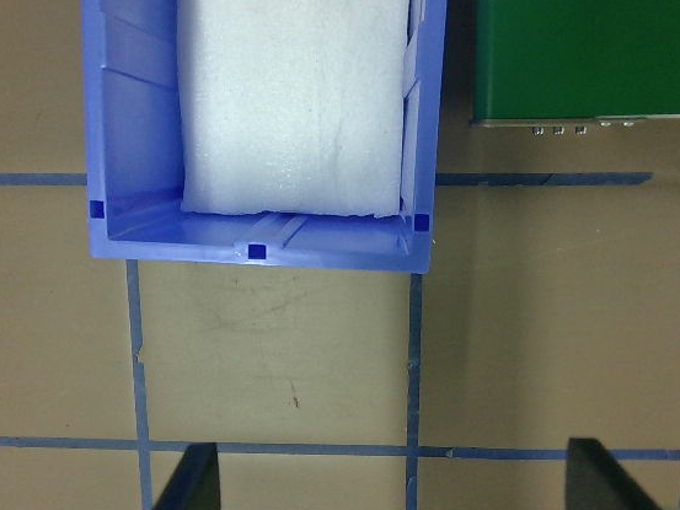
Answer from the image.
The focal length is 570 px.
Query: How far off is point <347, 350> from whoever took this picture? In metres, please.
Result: 0.488 metres
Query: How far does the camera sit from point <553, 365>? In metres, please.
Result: 0.481 metres
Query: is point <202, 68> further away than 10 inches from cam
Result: yes
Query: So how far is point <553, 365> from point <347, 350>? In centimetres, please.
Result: 17.5 centimetres
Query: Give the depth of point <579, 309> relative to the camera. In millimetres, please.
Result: 471 millimetres
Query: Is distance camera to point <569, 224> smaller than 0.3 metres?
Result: no
